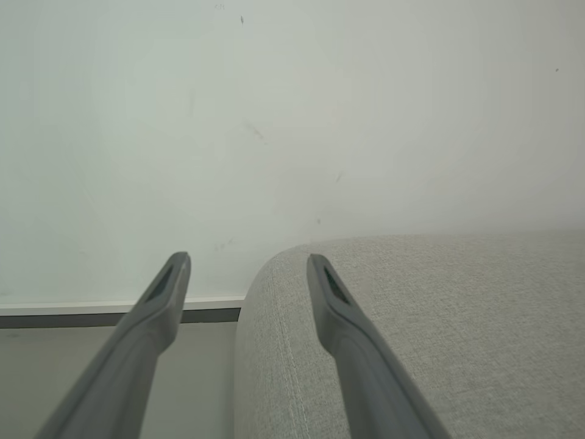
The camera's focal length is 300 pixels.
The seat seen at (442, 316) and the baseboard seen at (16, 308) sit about 807 millimeters from each other.
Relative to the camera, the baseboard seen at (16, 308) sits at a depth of 564 millimeters.
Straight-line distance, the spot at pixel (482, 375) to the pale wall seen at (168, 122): 520 millimeters.
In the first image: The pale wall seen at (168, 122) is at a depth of 495 millimeters.
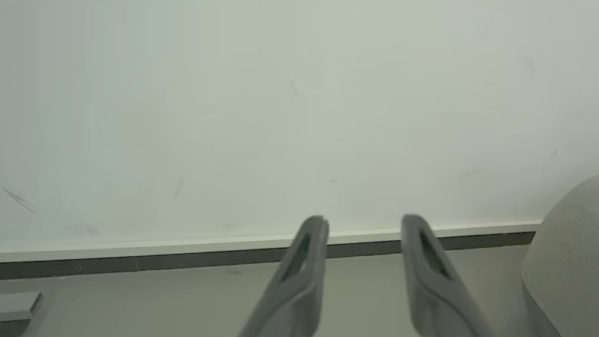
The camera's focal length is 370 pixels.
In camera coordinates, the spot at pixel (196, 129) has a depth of 666 millimeters.
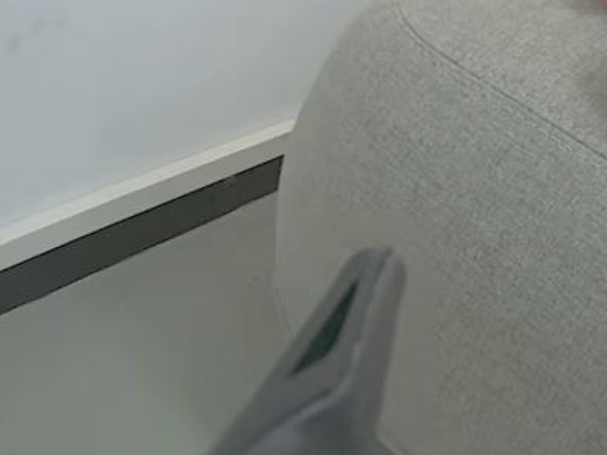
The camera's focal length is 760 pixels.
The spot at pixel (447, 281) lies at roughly 332 millimeters from the camera.
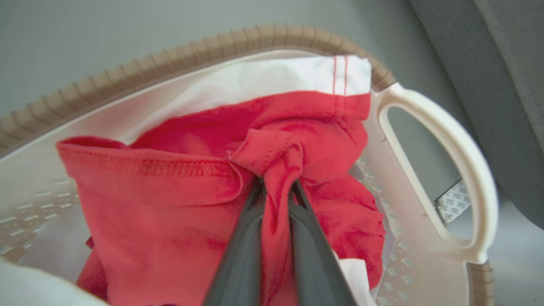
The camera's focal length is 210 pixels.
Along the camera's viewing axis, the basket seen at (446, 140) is 100 millimeters out.
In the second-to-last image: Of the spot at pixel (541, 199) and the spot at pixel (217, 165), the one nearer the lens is the spot at pixel (541, 199).
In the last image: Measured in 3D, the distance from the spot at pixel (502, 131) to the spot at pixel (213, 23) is 385 millimeters.
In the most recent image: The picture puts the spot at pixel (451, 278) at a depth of 122 millimeters.
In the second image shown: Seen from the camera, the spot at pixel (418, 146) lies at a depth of 712 millimeters.
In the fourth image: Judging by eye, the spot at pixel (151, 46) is 247 millimeters from the camera.
